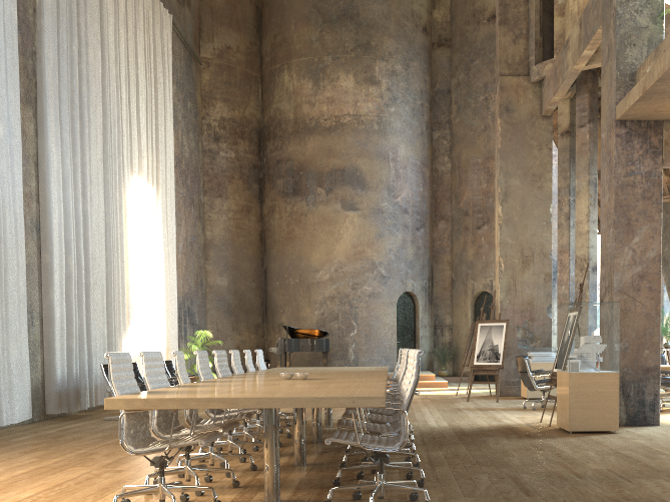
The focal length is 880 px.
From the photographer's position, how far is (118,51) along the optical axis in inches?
691

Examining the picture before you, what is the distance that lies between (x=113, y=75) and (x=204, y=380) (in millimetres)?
10327

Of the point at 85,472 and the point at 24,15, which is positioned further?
the point at 24,15

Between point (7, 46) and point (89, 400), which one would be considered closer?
point (7, 46)

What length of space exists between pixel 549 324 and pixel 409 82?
10.4 m

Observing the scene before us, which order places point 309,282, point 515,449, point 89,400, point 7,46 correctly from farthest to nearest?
point 309,282 → point 89,400 → point 7,46 → point 515,449

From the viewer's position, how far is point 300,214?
25.3 metres

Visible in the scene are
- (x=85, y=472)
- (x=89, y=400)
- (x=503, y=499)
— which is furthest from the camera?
(x=89, y=400)

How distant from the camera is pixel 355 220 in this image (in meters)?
24.9

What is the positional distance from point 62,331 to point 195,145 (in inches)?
462

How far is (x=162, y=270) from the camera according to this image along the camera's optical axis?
64.4 ft

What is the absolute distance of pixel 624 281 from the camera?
11026 millimetres

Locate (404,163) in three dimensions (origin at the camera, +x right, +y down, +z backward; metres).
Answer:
(1.97, -2.41, -25.55)

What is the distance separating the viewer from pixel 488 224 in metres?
25.2

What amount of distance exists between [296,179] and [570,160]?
28.8 feet

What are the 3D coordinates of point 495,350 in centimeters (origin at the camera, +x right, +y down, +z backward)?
(298, 182, -1622)

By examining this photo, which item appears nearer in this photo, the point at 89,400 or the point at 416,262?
the point at 89,400

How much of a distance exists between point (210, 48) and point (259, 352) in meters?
15.9

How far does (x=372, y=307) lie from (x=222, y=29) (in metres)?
8.75

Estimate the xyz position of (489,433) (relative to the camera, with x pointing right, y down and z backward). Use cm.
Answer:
(183, 214, -1020)

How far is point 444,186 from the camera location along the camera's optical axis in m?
26.8

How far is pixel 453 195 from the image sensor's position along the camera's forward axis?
26.6m

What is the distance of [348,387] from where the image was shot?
240 inches
